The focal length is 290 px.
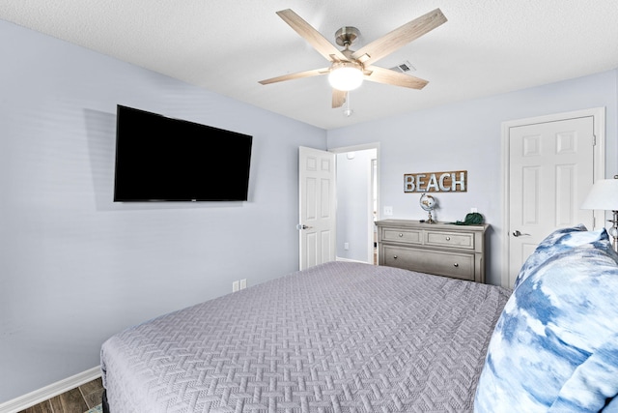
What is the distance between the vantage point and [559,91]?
9.05ft

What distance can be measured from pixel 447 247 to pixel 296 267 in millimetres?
1894

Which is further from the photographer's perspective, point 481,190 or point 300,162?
point 300,162

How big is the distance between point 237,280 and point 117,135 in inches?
71.7

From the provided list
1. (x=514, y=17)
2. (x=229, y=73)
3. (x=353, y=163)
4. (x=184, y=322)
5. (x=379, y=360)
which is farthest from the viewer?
(x=353, y=163)

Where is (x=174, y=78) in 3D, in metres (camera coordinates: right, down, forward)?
(-1.24, -1.17, 2.64)

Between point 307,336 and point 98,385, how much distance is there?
189 cm

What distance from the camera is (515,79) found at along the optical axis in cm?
270

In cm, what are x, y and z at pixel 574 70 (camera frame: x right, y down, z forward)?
(231, -119, 250)

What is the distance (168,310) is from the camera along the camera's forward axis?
2.62 metres

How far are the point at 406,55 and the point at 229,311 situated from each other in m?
2.19

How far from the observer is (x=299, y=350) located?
3.75 ft

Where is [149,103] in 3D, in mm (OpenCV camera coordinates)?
(-1380, -884, 2475)

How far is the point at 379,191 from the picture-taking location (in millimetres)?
4023

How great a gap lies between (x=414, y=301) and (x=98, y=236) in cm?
229

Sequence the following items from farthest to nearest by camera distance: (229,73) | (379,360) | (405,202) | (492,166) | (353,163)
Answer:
(353,163) > (405,202) > (492,166) > (229,73) > (379,360)

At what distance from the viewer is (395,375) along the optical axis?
987 millimetres

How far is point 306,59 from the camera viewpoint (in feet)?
7.34

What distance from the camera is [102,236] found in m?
2.20

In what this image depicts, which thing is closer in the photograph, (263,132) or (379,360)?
(379,360)

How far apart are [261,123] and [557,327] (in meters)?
3.32

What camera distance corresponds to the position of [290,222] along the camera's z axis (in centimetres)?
385

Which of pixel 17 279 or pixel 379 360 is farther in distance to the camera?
pixel 17 279
